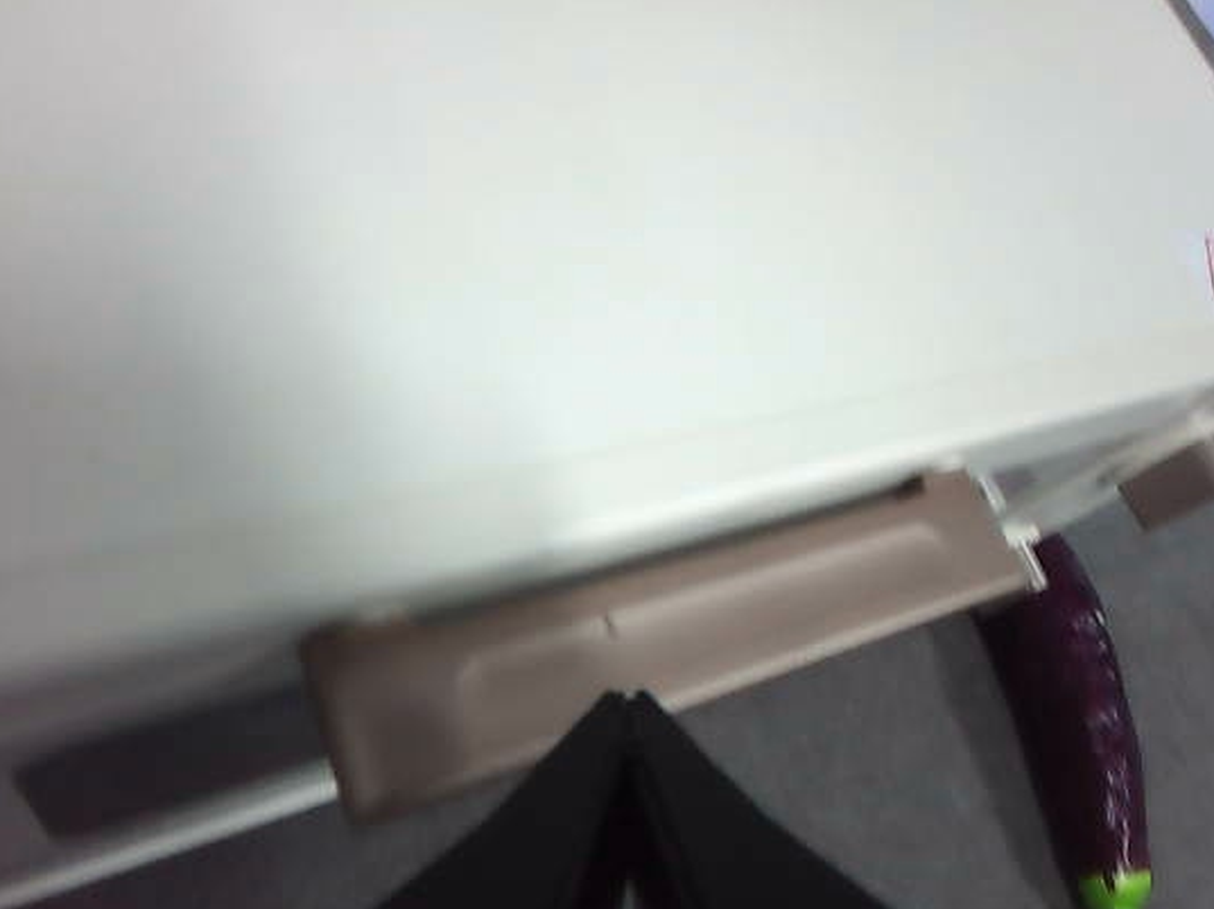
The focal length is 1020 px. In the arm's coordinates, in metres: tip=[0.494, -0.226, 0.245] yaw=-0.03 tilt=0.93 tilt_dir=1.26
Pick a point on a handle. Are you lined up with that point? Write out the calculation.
Handle: at (677, 634)
Going straight down, the gripper lands at: (582, 806)
Error right in the image ≈ 0.020 m
Error up in the image ≈ 0.034 m
Image right, in the arm's axes = (cos(yaw), sin(yaw)) = (cos(-0.03), sin(-0.03)) = (1.000, -0.030)
Image up, in the arm's axes = (-sin(yaw), cos(yaw)) = (0.030, 1.000)
Move = error right × image right + error up × image up = 0.020 × (1.000, -0.030) + 0.034 × (0.030, 1.000) = (0.021, 0.033) m
New position = tip + move = (0.494, -0.226) + (0.021, 0.033) = (0.515, -0.193) m
Distance to move = √(0.021² + 0.033²) = 0.039 m
Lined up (within 0.02 m)? 0.039 ≥ 0.02, so no
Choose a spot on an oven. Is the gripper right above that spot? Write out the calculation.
Oven: at (518, 270)
Going straight down, the gripper lands at: (582, 806)
Error right in the image ≈ -0.015 m
Error up in the image ≈ 0.088 m
Image right, in the arm's axes = (cos(yaw), sin(yaw)) = (cos(-0.03), sin(-0.03)) = (1.000, -0.030)
Image up, in the arm's axes = (-sin(yaw), cos(yaw)) = (0.030, 1.000)
Move = error right × image right + error up × image up = -0.015 × (1.000, -0.030) + 0.088 × (0.030, 1.000) = (-0.012, 0.088) m
New position = tip + move = (0.494, -0.226) + (-0.012, 0.088) = (0.482, -0.138) m
Distance to move = √((-0.012)² + 0.088²) = 0.089 m
Lined up (within 0.02 m)? 0.089 ≥ 0.02, so no
